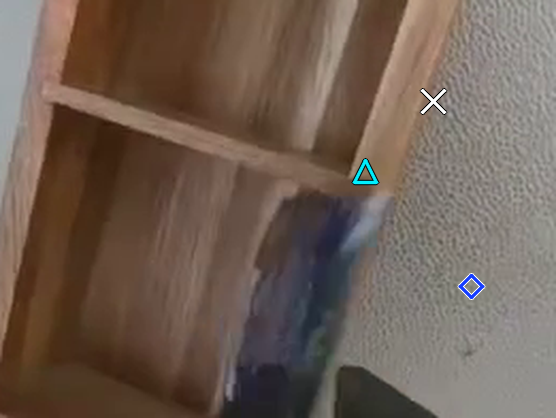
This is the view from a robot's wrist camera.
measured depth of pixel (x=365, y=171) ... 135 mm.
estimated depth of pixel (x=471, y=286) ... 181 mm.
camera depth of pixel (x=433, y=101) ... 178 mm.
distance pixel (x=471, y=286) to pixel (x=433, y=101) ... 48 mm.
